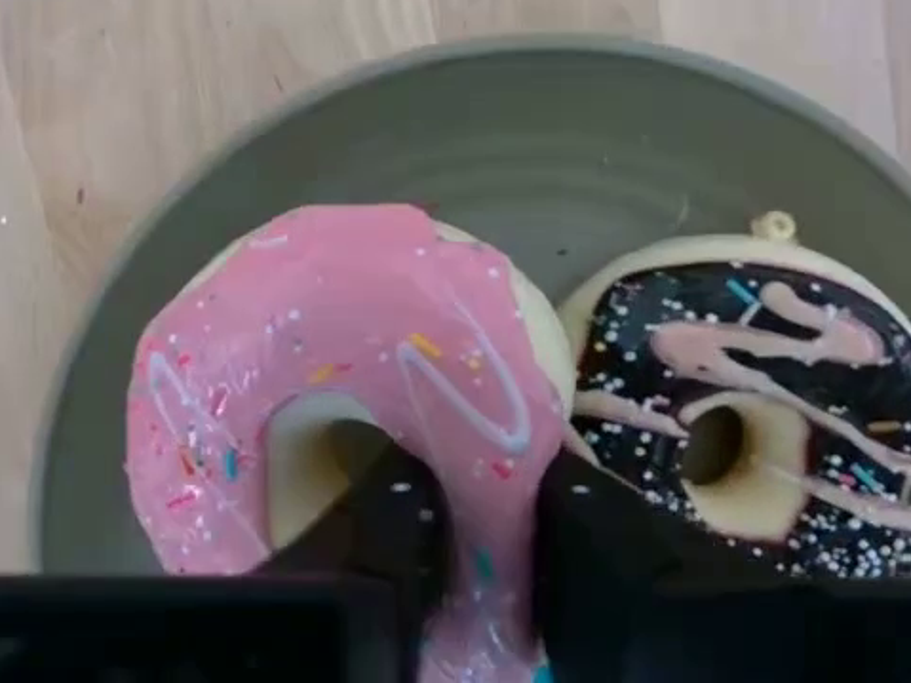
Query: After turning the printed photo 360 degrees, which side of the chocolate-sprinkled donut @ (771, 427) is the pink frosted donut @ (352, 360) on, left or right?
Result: Left.
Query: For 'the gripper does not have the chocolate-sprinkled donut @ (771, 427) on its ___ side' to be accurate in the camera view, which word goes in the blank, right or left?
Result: Left.
